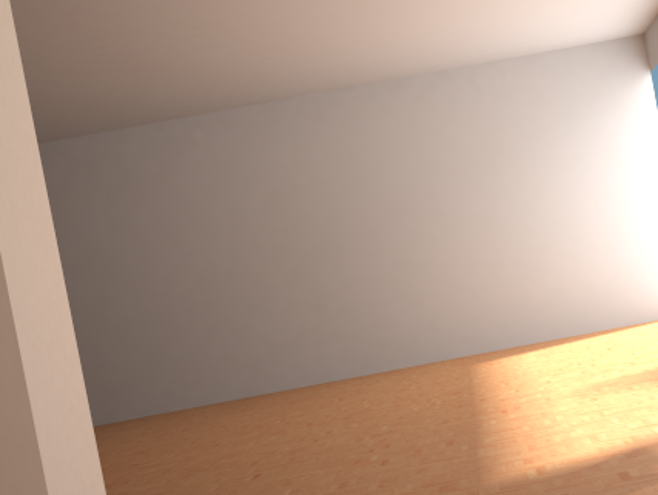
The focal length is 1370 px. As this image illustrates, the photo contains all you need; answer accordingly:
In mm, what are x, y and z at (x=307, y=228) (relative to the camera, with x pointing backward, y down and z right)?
(-19387, -254, -287)

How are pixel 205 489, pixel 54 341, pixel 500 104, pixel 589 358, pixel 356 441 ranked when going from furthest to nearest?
1. pixel 500 104
2. pixel 589 358
3. pixel 356 441
4. pixel 205 489
5. pixel 54 341

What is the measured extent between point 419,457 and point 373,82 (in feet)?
37.8

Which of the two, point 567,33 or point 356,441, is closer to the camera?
point 356,441

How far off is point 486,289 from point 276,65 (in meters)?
4.57

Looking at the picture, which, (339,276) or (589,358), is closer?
(589,358)

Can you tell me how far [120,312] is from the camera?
19629mm

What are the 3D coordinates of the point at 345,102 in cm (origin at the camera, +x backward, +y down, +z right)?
(-1938, -202, 25)

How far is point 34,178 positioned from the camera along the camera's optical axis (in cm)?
528

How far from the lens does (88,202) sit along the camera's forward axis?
19700 mm

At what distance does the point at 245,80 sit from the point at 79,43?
3839 millimetres

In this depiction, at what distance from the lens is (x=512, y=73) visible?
754 inches

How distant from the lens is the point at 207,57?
15656mm

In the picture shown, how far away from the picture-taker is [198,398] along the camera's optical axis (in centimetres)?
1949

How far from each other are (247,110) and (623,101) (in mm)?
5268

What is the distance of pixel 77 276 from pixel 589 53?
7805 millimetres

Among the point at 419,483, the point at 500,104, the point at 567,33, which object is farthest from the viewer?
the point at 500,104

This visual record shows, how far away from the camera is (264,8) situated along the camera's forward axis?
1367 cm

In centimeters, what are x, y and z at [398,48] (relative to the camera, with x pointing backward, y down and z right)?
(-1701, -244, 86)

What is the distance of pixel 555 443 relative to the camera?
25.3 feet

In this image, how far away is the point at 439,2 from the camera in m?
14.7

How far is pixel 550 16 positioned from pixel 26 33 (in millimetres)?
6437

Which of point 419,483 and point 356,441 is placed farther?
point 356,441
